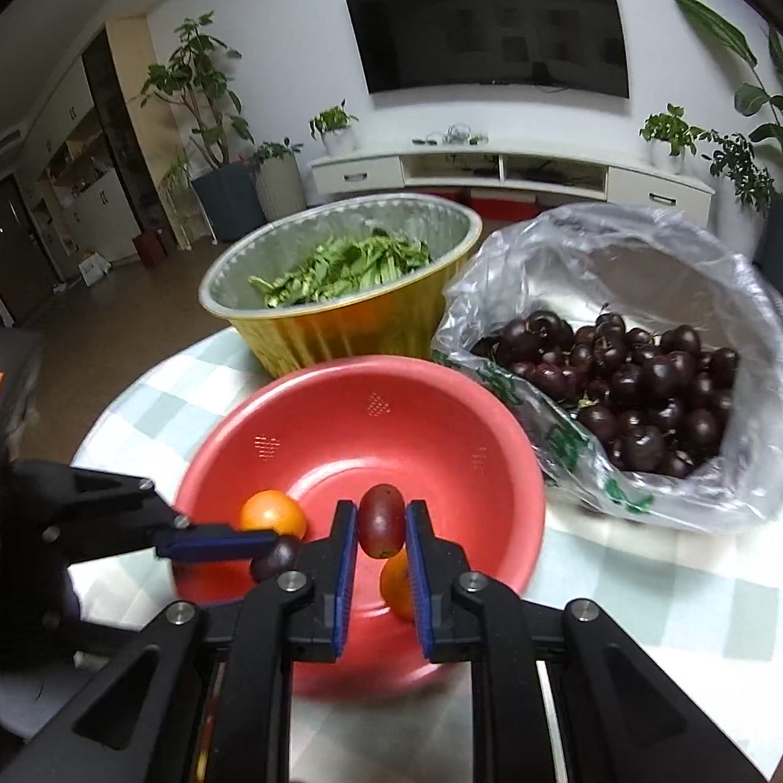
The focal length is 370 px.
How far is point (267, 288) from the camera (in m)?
0.348
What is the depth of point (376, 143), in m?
1.644
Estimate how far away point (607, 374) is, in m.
0.227
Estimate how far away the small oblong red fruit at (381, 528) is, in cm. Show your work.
Physical size ~ 2.6 cm
Endpoints: (381, 484), (381, 558)
Size in pixels = 558 - 484 = 74 px
Distance from the camera = focal length * physical size / size in pixels = 370 * 2.6 / 74 = 13.0 cm
